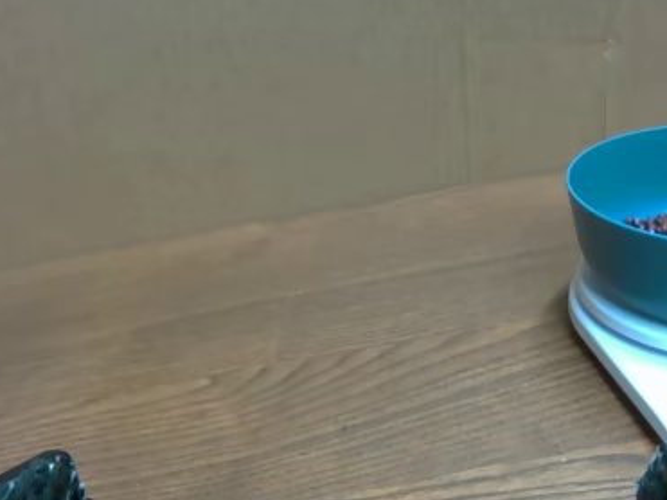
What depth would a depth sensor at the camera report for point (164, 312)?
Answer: 0.488 m
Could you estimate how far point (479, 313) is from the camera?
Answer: 0.405 m
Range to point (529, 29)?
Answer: 0.561 m
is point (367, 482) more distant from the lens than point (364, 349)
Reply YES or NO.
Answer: NO
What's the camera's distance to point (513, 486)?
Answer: 0.274 m
